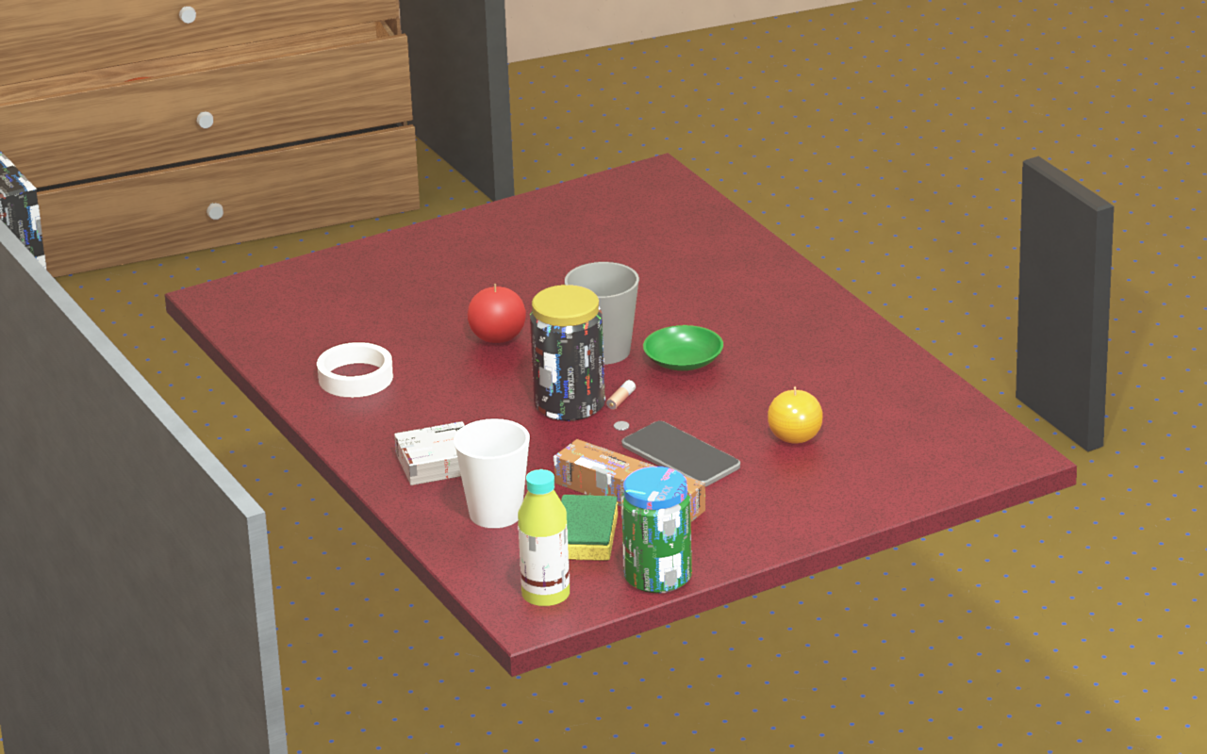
Compute the depth of the cup at (492,469) in camera coordinates.
Answer: Its depth is about 4.12 metres.
Which sits closer to the camera, the bottle at (543,542) or the spot at pixel (704,620), in this frame?
Answer: The bottle at (543,542).
How far apart, point to point, are the spot at pixel (913,512) and the cup at (492,469)?
Answer: Somewhere around 0.49 metres.
How far into the scene is the spot at pixel (685,549), counting from the camera?
Answer: 4.03 metres or so.
the spot at pixel (1032,31) or the battery at (620,394) nearer to camera
Answer: The battery at (620,394) is in front.
the spot at pixel (379,379) or the spot at pixel (990,264) nearer to camera
Answer: The spot at pixel (379,379) is closer.
What's the distance to the spot at pixel (913,512) from the camera position?
Answer: Somewhere near 4.17 metres.
